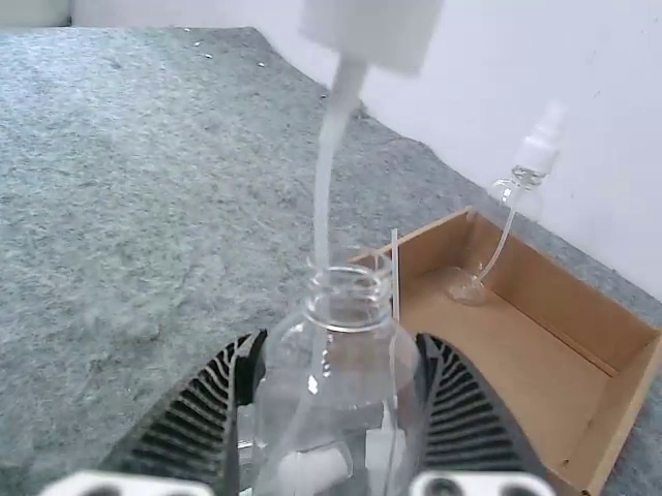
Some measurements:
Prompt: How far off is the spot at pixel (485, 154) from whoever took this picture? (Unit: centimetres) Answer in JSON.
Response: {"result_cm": 49.6}

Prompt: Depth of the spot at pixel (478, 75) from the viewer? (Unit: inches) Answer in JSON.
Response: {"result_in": 18.8}

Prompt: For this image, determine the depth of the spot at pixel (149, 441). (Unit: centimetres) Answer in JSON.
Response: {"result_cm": 8.2}

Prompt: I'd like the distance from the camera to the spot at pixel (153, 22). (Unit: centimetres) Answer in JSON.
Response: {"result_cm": 87.6}

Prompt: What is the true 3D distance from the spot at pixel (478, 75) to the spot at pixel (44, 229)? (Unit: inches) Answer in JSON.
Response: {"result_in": 16.1}

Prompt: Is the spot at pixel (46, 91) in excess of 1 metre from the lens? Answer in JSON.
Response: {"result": false}

